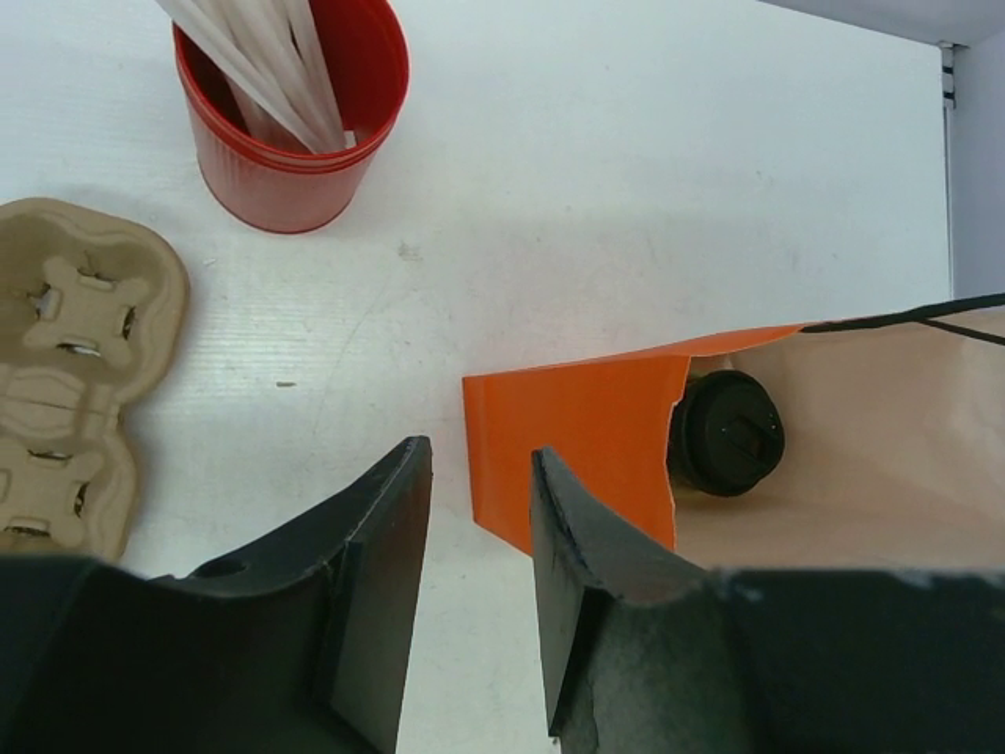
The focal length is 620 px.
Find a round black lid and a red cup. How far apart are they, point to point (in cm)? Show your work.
Round black lid: pixel (727, 435), depth ≈ 42.1 cm
Red cup: pixel (285, 192), depth ≈ 33.6 cm
Difference across the image ≈ 30.7 cm
Depth difference = 42.1 - 33.6 = 8.5 cm
Straight-line distance = √(difference across the image² + depth difference²) = √(30.7² + 8.5²) = 31.9 cm
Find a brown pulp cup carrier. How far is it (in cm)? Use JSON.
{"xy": [91, 283], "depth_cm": 36.2}
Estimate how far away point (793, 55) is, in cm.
60.2
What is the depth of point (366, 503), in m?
0.10
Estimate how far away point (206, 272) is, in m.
0.41
